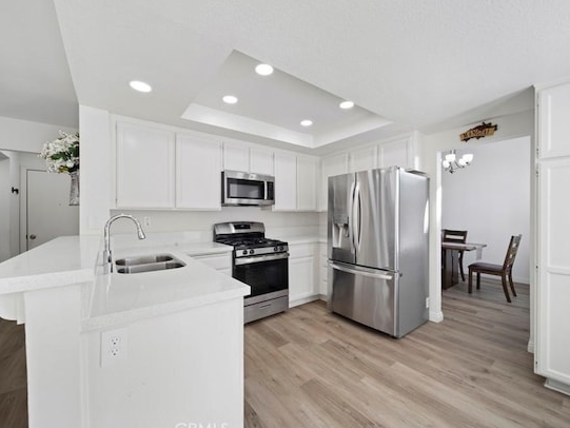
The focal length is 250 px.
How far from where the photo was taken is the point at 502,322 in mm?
3091

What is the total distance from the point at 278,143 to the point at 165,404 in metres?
3.10

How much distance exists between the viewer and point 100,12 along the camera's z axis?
3.96 feet

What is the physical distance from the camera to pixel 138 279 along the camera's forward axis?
4.41 ft

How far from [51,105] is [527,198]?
7.29 metres

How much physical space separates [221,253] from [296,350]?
128 centimetres

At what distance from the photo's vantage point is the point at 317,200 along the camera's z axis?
14.1 feet

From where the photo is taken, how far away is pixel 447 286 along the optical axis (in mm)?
4485

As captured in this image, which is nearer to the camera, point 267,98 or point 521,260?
point 267,98

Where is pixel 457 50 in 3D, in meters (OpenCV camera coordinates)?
(1.05, -1.00, 1.54)

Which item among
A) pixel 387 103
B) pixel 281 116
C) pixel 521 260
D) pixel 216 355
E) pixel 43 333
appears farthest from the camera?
pixel 521 260

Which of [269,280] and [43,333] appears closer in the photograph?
[43,333]

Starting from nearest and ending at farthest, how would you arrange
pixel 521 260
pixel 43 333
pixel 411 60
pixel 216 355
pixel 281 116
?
pixel 43 333
pixel 216 355
pixel 411 60
pixel 281 116
pixel 521 260

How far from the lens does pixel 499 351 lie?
2.43m

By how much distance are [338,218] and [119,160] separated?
8.28ft

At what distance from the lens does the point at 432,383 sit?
6.50 feet

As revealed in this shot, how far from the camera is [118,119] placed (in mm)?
2542

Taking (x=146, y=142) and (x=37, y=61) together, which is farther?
(x=146, y=142)

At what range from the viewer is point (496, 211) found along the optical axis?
5058mm

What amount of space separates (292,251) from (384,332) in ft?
4.84

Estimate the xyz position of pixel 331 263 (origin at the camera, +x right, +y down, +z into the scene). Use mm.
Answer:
(605, 642, 3338)

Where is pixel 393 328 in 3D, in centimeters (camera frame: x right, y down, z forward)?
(113, 119, 266)

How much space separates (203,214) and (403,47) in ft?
9.16
